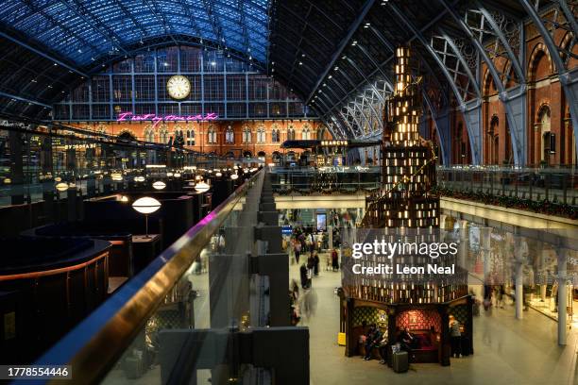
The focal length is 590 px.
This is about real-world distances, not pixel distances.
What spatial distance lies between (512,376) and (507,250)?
398 cm

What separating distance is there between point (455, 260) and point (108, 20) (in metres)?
59.7

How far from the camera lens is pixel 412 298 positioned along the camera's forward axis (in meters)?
19.5

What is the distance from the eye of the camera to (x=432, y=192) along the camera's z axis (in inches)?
919

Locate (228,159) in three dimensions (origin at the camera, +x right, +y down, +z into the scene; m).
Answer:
(-5.84, -3.21, 56.44)

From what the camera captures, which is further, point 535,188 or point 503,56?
point 503,56

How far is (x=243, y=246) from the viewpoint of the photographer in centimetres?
404

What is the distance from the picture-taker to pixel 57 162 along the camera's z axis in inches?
525

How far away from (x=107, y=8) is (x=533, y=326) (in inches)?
2248

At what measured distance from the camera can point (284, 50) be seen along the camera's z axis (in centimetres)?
6034

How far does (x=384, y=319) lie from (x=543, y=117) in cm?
1248

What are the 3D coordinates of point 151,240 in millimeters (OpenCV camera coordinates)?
(-3384, 1174, 14500)

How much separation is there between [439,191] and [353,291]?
13.6 meters

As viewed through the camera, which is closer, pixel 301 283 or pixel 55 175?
pixel 55 175

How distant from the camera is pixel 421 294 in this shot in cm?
1953

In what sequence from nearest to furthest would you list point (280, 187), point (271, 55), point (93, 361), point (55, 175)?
point (93, 361), point (55, 175), point (280, 187), point (271, 55)

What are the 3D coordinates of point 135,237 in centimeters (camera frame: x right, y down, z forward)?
(-383, 112, 1470)

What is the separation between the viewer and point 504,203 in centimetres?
2212

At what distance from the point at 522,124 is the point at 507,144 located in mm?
3758

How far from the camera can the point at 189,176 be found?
36656 mm

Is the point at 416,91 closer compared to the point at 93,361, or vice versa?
the point at 93,361

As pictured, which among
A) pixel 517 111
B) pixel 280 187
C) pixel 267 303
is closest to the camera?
pixel 267 303

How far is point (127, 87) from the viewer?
7862cm
